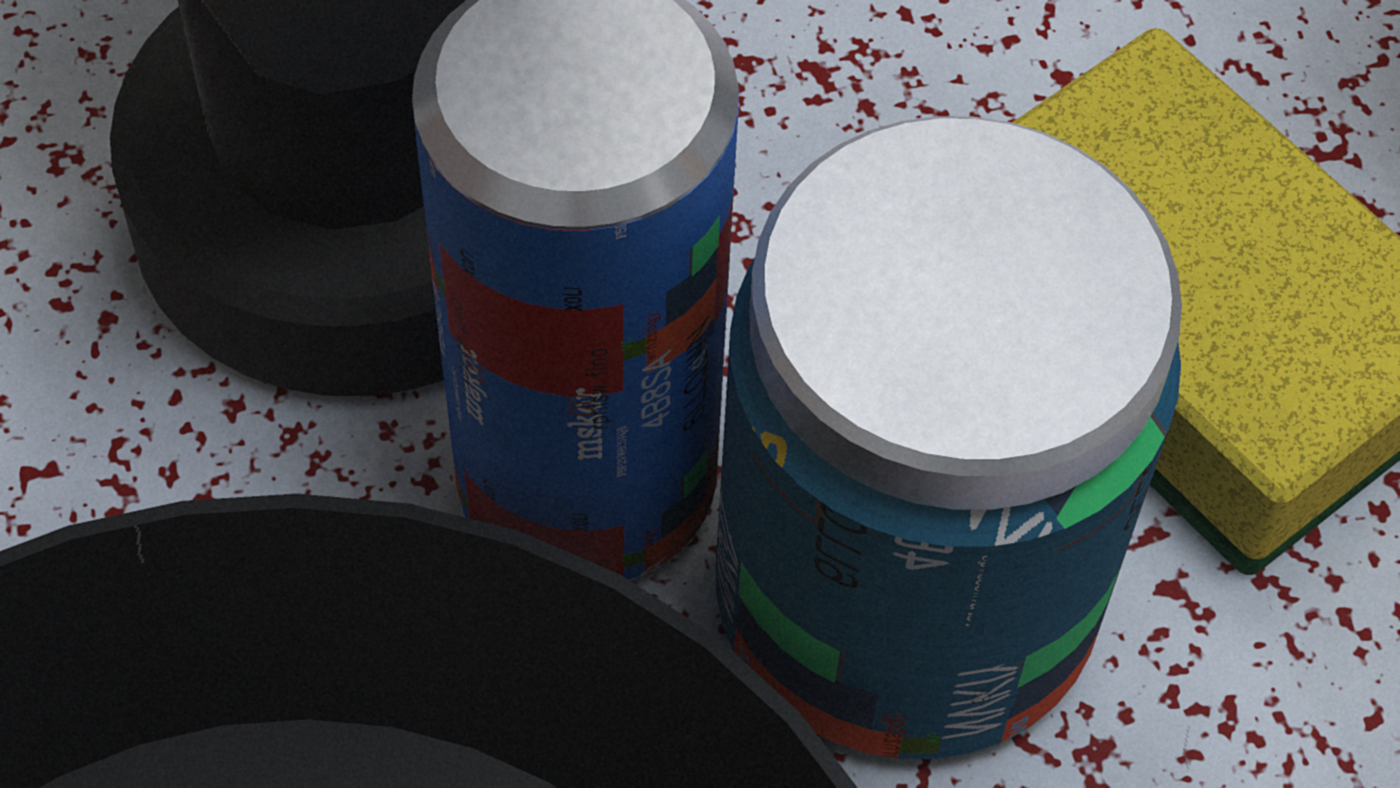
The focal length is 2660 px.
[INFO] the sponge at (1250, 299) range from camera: 53.1 cm.
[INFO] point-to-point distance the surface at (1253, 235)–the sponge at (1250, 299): 1.6 cm.
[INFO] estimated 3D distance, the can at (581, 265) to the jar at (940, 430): 6.3 cm.
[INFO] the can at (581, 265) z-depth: 42.8 cm.
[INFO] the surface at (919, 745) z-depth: 50.2 cm.
